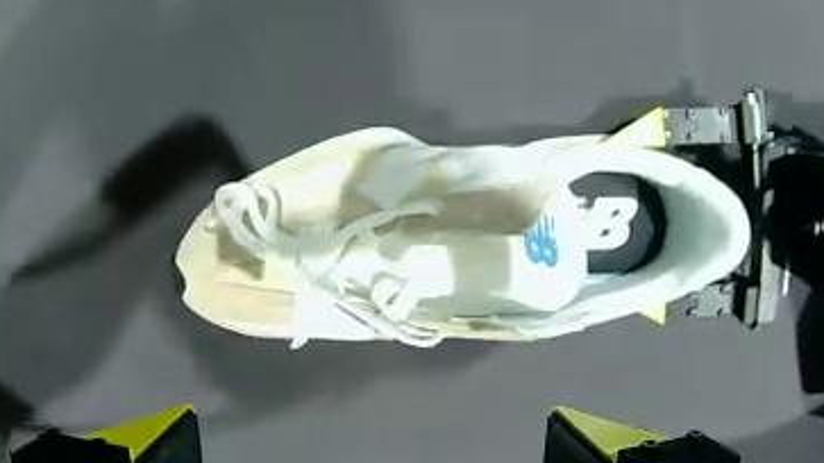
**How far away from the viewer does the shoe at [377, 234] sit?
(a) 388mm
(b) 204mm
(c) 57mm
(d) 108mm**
b

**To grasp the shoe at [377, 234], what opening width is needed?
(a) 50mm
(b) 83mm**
b

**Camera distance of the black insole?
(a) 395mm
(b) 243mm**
b

